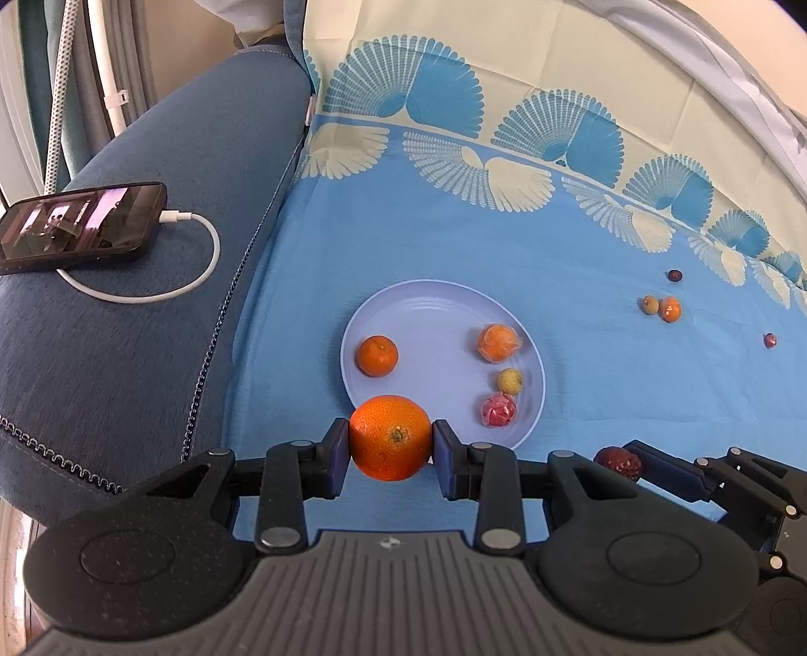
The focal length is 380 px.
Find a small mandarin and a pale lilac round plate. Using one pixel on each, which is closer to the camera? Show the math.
Small mandarin: at (376, 356), depth ≈ 33.4 cm
Pale lilac round plate: at (433, 302), depth ≈ 40.0 cm
Comparison: 33.4 < 40.0
Closer to the camera: small mandarin
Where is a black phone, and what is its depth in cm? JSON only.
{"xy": [81, 227], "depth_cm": 18.3}
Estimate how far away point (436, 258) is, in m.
0.458
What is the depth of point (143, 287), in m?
0.205
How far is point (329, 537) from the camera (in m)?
0.061
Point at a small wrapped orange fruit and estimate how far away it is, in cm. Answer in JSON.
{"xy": [669, 309], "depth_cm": 45.6}
